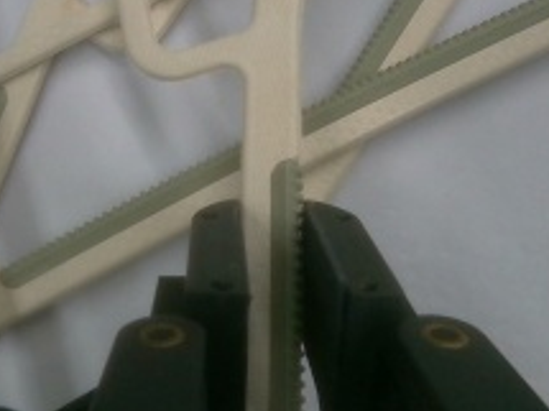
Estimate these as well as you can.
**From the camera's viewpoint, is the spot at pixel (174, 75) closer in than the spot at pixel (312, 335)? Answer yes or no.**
no

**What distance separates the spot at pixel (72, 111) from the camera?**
14 cm

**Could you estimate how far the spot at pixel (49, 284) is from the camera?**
13 cm

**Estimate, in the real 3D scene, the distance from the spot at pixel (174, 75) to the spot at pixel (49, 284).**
6 cm

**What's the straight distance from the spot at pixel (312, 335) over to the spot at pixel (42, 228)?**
8 cm

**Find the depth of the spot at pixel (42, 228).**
13 cm

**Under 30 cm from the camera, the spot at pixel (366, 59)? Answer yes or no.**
yes

